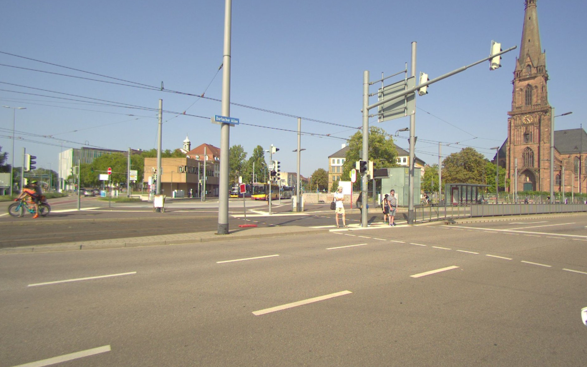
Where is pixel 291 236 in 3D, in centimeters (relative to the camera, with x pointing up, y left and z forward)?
(-166, 7, 1004)

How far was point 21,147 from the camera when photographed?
16922 millimetres

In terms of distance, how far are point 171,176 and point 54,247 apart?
185ft

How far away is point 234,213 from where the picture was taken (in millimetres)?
20118

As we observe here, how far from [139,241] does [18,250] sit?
8.55 feet

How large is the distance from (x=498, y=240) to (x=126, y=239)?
1080 centimetres

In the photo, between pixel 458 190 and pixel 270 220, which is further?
pixel 458 190

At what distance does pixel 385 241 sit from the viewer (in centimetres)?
884

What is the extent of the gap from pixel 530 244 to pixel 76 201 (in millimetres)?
26955

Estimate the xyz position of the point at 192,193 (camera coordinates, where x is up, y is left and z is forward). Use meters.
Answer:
(-2.10, 21.70, 66.58)

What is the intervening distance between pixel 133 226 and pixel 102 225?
1.37m

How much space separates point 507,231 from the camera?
11851 mm

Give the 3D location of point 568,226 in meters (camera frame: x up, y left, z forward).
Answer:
(-1.89, -12.52, 13.97)

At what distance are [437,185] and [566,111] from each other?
42.8 ft

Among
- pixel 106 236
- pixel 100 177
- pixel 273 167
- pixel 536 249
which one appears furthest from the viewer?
pixel 100 177

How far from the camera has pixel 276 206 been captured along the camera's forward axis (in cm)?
2799

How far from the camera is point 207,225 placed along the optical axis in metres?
13.6

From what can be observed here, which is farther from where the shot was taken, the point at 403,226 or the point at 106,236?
the point at 403,226

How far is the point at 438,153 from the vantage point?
35866 millimetres

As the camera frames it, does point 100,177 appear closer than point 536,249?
No

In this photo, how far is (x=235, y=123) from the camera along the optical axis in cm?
1072

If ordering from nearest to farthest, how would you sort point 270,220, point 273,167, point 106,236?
point 106,236, point 270,220, point 273,167

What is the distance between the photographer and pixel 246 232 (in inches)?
408
